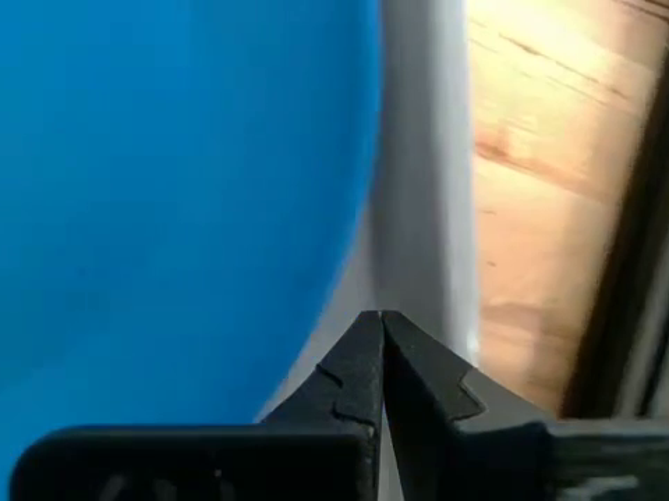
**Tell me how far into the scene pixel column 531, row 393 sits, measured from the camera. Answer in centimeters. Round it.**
15

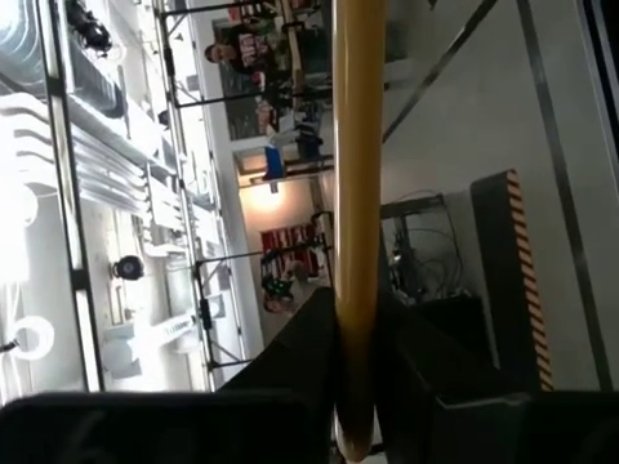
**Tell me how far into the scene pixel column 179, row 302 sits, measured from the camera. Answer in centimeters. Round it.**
408

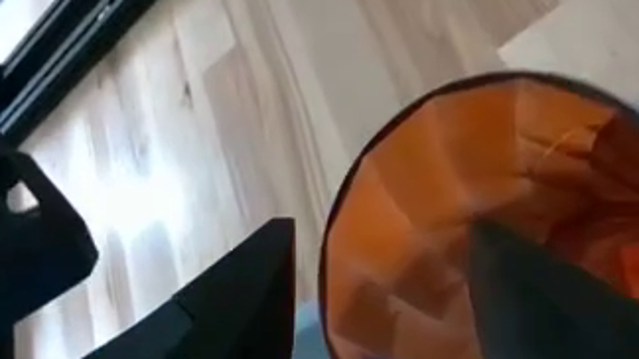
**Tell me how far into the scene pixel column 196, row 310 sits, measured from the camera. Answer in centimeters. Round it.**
7

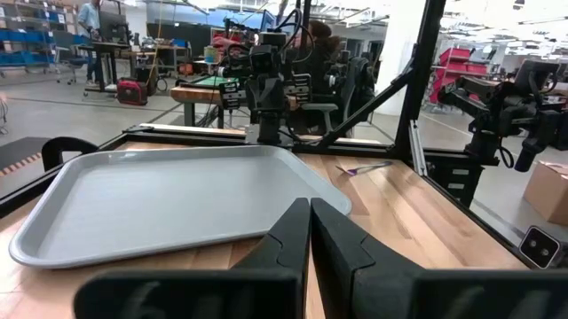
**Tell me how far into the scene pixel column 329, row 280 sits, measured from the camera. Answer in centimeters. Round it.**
8

